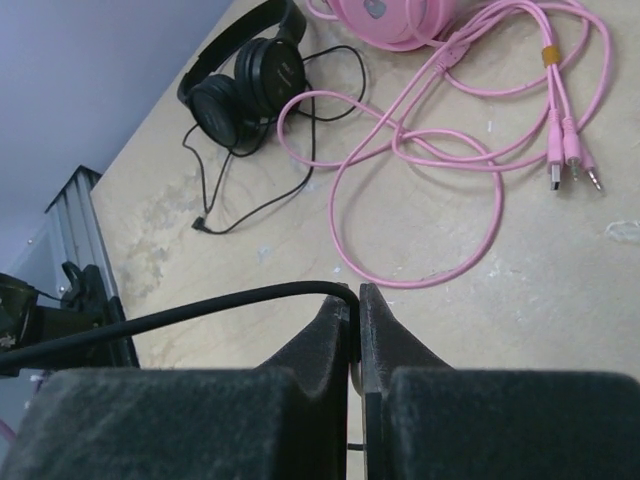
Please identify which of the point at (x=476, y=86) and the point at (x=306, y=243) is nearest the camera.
the point at (x=476, y=86)
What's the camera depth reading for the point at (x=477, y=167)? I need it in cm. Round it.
26 centimetres
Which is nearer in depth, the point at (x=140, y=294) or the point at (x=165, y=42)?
the point at (x=140, y=294)
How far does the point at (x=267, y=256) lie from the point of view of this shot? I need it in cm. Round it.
39 centimetres
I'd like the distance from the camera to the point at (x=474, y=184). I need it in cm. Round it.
29 centimetres
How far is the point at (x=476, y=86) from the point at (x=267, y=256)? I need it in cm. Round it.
22 centimetres
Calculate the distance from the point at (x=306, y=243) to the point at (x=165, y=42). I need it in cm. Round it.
42 centimetres
